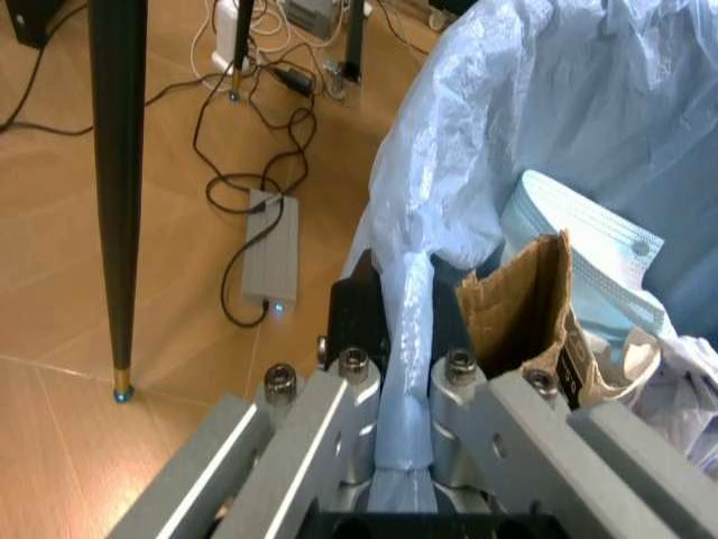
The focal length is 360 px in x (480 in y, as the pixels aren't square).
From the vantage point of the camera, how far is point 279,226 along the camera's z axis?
3.115 feet

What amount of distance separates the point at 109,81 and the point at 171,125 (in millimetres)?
749

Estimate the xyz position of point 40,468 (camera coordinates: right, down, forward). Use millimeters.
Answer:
(-536, 248, 611)

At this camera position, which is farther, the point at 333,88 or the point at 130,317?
the point at 333,88

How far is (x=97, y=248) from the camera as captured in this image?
31.56 inches

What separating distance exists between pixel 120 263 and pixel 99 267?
15.36 inches

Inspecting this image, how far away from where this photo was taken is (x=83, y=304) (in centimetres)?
74.3

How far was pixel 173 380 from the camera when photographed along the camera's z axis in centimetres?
73.6

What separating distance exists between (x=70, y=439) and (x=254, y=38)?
108.5 cm

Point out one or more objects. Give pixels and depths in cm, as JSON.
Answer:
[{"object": "table leg", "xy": [118, 168], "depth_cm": 40.1}]

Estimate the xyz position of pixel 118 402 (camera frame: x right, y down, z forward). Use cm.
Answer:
(-45.4, 18.5, 68.7)

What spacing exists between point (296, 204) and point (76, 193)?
0.517 m

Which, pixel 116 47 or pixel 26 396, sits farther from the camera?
pixel 26 396

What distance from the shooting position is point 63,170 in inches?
33.69

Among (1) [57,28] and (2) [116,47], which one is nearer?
(2) [116,47]

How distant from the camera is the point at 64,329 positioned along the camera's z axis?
28.08 inches

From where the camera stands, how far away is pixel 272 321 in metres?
0.860

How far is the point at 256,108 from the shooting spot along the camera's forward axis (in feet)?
3.785
